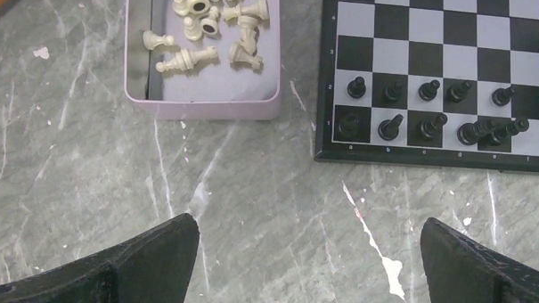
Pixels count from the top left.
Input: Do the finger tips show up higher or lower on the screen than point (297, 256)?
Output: higher
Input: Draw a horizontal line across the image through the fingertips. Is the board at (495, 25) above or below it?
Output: above
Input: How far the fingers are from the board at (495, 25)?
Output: ~30.2 cm
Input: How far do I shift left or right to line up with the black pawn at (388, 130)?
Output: right: 5.9 cm
